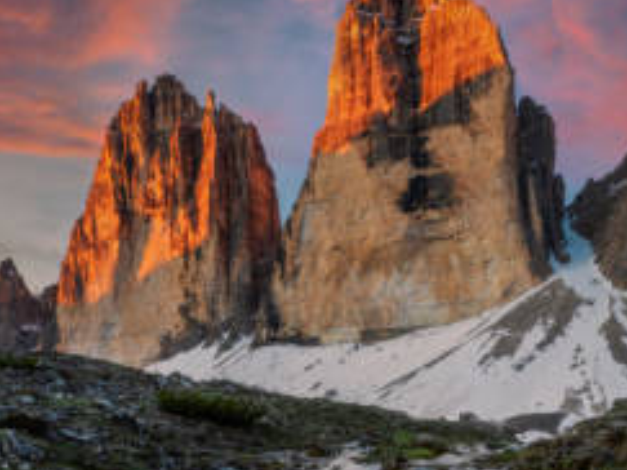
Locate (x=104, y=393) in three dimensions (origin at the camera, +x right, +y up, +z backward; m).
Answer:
(-10.41, -8.33, -35.38)

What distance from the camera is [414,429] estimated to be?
5668cm

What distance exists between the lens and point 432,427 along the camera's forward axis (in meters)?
63.4

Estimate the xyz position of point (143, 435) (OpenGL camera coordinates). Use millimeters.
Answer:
(-6553, -8024, -26926)

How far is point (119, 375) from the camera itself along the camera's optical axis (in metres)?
44.0

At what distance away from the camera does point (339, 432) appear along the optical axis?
45532 mm

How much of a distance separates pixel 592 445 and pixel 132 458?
1708 cm

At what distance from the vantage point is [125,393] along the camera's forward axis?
3678 cm

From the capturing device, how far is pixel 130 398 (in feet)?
115

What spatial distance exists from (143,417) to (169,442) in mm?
3852

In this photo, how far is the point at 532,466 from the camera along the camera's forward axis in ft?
87.9

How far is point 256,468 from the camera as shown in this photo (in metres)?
26.4

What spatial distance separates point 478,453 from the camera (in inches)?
1668

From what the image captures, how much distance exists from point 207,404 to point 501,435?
43.2 m

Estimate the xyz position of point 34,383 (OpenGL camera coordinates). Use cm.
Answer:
(-1382, -780, -3565)
